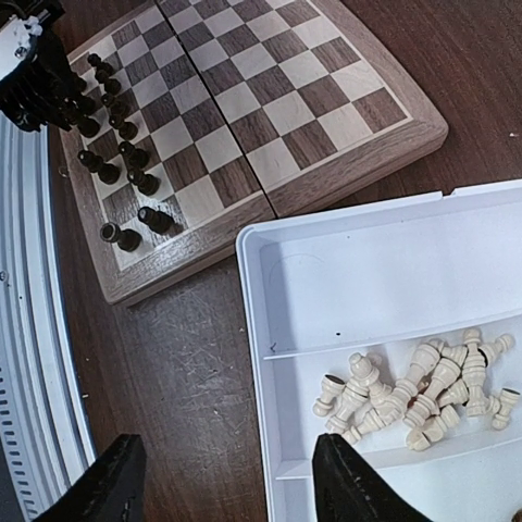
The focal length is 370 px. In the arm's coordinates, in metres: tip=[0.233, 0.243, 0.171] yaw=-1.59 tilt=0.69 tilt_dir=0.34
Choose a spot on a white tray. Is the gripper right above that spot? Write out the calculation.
White tray: pixel (383, 276)
Spot straight below the gripper: (293, 385)
Offset right in the picture ≈ 0.066 m
Offset up in the picture ≈ 0.071 m
Picture right, in the arm's axes = (cos(yaw), sin(yaw)) = (cos(-1.59), sin(-1.59)) = (-0.019, -1.000)
Picture up, in the arm's axes = (-sin(yaw), cos(yaw)) = (1.000, -0.019)
Move = offset right × picture right + offset up × picture up = 0.066 × (-0.019, -1.000) + 0.071 × (1.000, -0.019) = (0.070, -0.067) m
New position = tip + move = (0.233, 0.243) + (0.070, -0.067) = (0.303, 0.176) m
Distance to move = √(0.070² + (-0.067)²) = 0.097 m
Lined up (within 0.02 m)? 0.097 ≥ 0.02, so no
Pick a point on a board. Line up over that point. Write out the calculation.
Board: pixel (272, 108)
Spot straight below the gripper: (293, 385)
Offset right in the picture ≈ 0.000 m
Offset up in the picture ≈ 0.198 m
Picture right, in the arm's axes = (cos(yaw), sin(yaw)) = (cos(-1.59), sin(-1.59)) = (-0.019, -1.000)
Picture up, in the arm's axes = (-sin(yaw), cos(yaw)) = (1.000, -0.019)
Move = offset right × picture right + offset up × picture up = 0.000 × (-0.019, -1.000) + 0.198 × (1.000, -0.019) = (0.198, -0.004) m
New position = tip + move = (0.233, 0.243) + (0.198, -0.004) = (0.431, 0.239) m
Distance to move = √(0.198² + (-0.004)²) = 0.198 m
Lined up before the move (within 0.02 m)? 0.198 ≥ 0.02, so no
